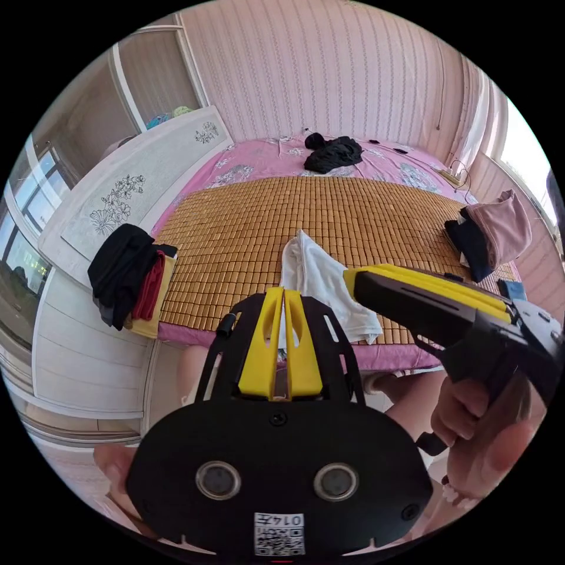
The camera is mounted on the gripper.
> How far off is the white short sleeve located at column 326, row 282 from whoever took this picture, in centimetres?
40.6
> How far off is the pink flowered sheet located at column 259, row 162 from whoever took this picture, in centimetres?
91.5
> How far off is pixel column 224, row 163 from whoever took this picture, in centimetres?
101.4
> How far off is the woven bamboo mat located at column 247, row 235 from whoever took this picture, in centimetres?
56.4
> How far off is the black garment located at column 335, row 153 from whoever took this picture, in centimetres?
73.1
> How far off is pixel column 259, row 192 from whoever took this picture, in centimetres?
69.9
> ok so pixel column 282, row 239 and pixel column 282, row 283, which one is further away from the camera in this shot
pixel column 282, row 239
